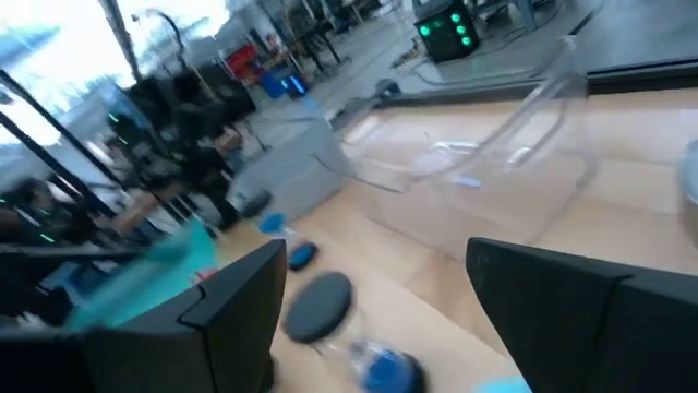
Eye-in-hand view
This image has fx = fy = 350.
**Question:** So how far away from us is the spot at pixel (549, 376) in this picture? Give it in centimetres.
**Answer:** 7.2 centimetres

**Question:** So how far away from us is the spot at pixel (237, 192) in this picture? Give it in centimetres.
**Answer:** 65.8 centimetres

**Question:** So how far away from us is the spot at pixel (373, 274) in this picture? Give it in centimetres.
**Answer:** 35.3 centimetres

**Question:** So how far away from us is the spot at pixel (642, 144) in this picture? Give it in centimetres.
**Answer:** 28.5 centimetres

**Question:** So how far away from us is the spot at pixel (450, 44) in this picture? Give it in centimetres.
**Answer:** 321.2 centimetres

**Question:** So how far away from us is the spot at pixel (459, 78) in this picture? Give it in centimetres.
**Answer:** 295.8 centimetres

